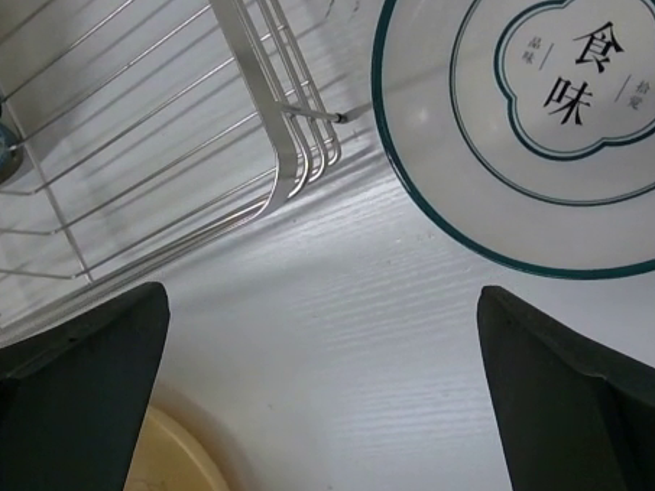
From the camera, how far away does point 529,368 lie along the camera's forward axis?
0.107 metres

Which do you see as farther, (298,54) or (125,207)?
(125,207)

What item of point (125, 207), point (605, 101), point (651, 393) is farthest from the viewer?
point (125, 207)

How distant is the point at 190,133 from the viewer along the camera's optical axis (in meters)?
0.338

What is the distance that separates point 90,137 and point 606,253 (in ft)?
1.028

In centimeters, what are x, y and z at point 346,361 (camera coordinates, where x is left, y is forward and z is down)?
(-1.1, 33.0, 6.7)

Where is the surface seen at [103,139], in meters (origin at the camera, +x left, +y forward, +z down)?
(0.144, 0.366, -0.069)

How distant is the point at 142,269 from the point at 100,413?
276mm

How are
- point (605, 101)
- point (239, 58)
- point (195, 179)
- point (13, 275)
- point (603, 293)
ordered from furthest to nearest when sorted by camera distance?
point (13, 275)
point (195, 179)
point (603, 293)
point (605, 101)
point (239, 58)

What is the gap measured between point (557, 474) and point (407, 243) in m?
0.208

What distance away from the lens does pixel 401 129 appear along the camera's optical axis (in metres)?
0.273

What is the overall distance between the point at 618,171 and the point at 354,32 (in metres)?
0.142

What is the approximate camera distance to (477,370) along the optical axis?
11.76 inches

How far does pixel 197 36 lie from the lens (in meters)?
0.319

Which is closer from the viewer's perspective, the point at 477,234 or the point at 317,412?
the point at 477,234

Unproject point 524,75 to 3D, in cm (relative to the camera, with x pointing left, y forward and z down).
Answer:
(-8.9, 25.2, -7.7)

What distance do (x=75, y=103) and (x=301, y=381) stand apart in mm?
228

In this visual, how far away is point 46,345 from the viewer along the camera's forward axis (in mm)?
100

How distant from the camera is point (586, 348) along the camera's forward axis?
3.81 inches

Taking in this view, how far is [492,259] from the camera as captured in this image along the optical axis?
0.873 feet

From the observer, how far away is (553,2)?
0.240m

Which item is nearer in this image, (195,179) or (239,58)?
(239,58)

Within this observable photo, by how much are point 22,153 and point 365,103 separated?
10.00 inches
